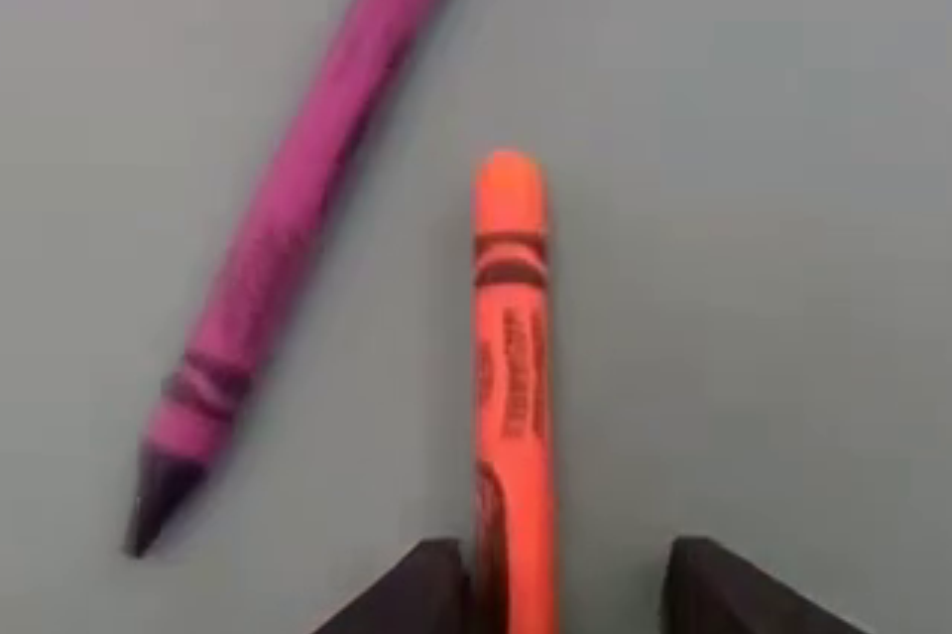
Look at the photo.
From the end effector fingertips to the orange crayon at pixel (516, 415) it is 0.022 metres.
The distance from the fingertips to the purple-pink crayon at pixel (298, 209) is 0.059 metres.
